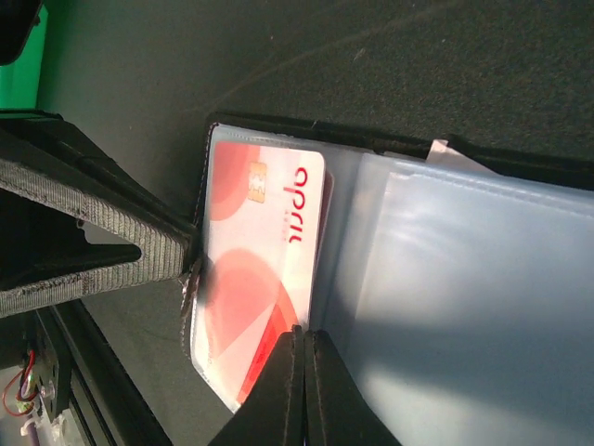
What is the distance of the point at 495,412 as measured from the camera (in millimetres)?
65

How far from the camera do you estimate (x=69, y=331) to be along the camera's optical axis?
282mm

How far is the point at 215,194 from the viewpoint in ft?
0.413

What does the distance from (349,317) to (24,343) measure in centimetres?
35.6

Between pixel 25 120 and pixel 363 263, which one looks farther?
pixel 25 120

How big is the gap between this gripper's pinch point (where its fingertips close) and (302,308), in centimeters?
1.1

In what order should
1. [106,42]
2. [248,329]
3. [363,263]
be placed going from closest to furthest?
[363,263] < [248,329] < [106,42]

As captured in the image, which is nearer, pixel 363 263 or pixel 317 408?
pixel 317 408

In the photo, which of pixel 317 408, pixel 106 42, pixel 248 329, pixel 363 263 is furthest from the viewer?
pixel 106 42

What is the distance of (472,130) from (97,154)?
129mm

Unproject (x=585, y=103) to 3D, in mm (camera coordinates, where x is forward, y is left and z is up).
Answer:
(63, -51, 21)

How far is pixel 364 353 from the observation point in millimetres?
85

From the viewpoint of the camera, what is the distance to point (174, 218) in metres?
0.133

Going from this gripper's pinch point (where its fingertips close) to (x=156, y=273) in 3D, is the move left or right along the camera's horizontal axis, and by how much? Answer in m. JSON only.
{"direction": "left", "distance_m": 0.051}

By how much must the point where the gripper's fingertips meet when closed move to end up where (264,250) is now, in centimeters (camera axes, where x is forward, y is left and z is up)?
(1.2, 1.1, 2.6)

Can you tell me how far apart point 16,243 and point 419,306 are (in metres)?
0.130

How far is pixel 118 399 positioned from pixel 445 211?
9.53 inches

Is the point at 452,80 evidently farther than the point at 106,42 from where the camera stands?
No

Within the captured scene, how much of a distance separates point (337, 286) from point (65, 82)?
296 millimetres

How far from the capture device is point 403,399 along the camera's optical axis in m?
0.077

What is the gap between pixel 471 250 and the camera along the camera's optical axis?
0.066 meters

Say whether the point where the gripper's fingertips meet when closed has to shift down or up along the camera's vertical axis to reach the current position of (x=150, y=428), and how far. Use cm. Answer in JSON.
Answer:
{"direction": "down", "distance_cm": 7.9}

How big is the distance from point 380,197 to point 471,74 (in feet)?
0.104

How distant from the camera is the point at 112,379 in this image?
0.779 ft

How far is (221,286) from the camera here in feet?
0.413

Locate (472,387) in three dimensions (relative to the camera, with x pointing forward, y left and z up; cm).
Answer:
(6.7, -3.3, -3.0)

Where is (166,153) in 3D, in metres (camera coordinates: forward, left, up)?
(0.169, 0.059, 0.033)
